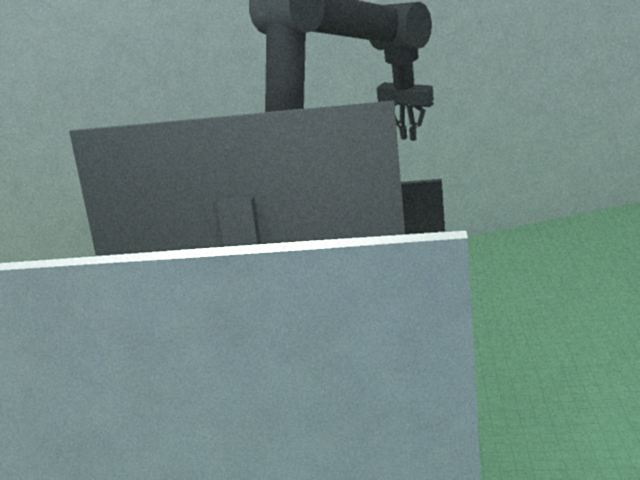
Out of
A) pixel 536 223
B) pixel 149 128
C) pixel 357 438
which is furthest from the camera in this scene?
pixel 536 223

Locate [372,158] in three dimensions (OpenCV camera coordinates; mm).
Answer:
(80, -124, 1187)

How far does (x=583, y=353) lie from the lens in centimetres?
288.5

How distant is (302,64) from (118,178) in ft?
1.306

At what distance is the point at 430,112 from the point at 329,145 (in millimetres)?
2922

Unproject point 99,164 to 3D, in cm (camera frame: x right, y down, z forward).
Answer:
(-35.3, -12.1, 125.0)

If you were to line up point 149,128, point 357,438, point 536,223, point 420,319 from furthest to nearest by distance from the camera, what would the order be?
point 536,223
point 149,128
point 357,438
point 420,319

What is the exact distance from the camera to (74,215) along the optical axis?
367.4 cm

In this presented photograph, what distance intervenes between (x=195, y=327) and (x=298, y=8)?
2.590ft

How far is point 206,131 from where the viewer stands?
1.208m

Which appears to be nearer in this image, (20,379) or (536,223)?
(20,379)

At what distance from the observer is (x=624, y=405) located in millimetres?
2528

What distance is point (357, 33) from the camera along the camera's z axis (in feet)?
4.974

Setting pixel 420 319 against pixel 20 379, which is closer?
pixel 420 319

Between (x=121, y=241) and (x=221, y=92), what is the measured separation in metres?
2.515

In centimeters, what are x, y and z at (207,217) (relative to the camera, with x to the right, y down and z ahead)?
(-18.1, -3.6, 125.5)

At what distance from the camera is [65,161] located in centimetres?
359.7

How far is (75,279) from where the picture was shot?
747mm

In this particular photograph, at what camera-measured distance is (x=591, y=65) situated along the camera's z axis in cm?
418.5

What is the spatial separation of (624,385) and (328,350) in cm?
219.4

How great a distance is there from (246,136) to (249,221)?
0.432 feet

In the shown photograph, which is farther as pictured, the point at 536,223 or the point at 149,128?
the point at 536,223

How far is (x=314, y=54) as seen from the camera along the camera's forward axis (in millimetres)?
3769
